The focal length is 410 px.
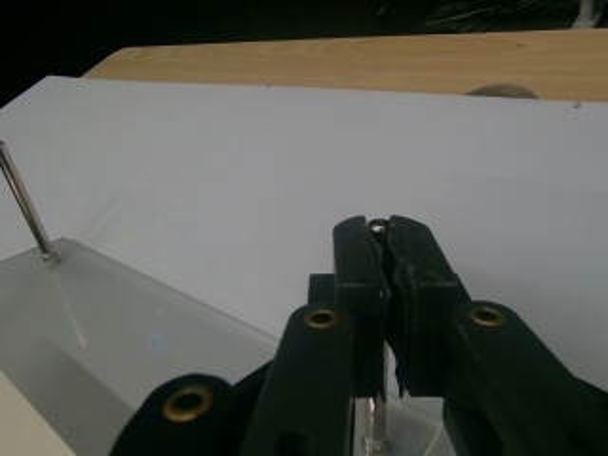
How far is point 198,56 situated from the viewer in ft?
1.511

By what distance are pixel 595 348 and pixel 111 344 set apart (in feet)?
0.636

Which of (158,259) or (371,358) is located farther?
(158,259)

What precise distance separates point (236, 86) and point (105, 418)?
24.4 cm

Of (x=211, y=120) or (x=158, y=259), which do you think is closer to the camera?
(x=158, y=259)

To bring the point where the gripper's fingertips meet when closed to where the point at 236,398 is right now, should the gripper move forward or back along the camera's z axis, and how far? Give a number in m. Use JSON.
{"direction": "back", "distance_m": 0.051}

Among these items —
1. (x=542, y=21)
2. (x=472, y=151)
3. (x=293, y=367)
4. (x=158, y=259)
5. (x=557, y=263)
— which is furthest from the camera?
(x=542, y=21)

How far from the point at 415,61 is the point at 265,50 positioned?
169 millimetres

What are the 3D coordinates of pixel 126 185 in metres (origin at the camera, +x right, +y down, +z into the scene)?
(-0.119, -0.029, 0.289)

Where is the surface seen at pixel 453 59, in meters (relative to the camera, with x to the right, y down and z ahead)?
(0.104, -0.117, 0.278)

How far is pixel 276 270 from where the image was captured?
18.8cm

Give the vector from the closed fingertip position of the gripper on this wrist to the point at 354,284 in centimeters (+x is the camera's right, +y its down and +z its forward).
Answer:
(-1.0, 0.4, -3.5)

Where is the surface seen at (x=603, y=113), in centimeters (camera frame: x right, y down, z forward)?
(13.5, -5.2, 17.3)

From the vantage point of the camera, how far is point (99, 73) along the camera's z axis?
542mm

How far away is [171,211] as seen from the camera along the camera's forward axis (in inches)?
9.75

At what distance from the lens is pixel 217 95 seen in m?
0.329

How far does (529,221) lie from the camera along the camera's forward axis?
0.154 m

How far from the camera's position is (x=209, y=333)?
0.179 metres

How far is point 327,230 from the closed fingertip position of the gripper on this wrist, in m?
0.081

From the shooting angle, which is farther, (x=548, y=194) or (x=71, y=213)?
(x=71, y=213)

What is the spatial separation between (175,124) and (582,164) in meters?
0.271

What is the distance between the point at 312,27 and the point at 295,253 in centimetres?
134.9

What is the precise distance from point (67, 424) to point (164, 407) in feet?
0.497

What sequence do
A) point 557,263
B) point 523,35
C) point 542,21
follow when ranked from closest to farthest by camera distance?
point 557,263 < point 523,35 < point 542,21

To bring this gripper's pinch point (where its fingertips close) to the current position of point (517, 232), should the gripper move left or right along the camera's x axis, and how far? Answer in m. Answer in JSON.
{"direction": "right", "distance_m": 0.064}

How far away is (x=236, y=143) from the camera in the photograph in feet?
0.892

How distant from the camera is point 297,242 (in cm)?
19.4
